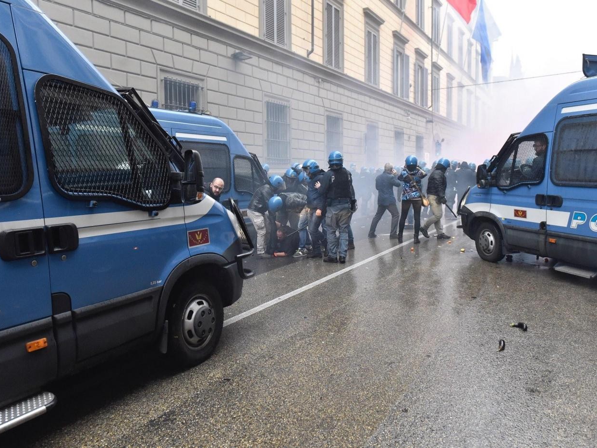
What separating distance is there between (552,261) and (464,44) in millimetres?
38763

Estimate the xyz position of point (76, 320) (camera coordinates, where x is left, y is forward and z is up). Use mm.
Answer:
(1337, 2572, -579)

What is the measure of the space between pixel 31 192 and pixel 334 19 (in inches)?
694

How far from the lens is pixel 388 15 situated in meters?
22.2

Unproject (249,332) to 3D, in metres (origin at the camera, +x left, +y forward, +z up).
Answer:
(0.49, 4.24, -1.08)

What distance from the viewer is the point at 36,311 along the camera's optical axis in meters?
2.37

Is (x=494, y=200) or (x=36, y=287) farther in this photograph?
(x=494, y=200)

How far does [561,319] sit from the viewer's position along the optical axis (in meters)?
4.43

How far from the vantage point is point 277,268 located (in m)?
7.28

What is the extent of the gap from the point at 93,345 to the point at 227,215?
157 centimetres

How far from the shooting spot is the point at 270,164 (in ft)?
46.3

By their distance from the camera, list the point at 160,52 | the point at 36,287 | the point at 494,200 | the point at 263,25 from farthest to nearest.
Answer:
1. the point at 263,25
2. the point at 160,52
3. the point at 494,200
4. the point at 36,287

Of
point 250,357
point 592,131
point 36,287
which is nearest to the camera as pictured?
point 36,287

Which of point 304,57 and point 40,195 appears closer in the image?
point 40,195

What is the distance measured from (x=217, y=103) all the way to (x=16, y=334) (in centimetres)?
1073

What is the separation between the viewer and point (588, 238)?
17.4 feet

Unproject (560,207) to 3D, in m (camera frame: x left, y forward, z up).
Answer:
(-3.50, 5.65, 0.22)

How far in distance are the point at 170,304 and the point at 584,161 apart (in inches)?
207

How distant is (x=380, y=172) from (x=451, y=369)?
13.6 m

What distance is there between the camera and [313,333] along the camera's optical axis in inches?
163

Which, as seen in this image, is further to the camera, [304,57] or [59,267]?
[304,57]

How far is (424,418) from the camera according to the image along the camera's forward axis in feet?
8.73

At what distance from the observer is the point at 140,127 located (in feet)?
10.2
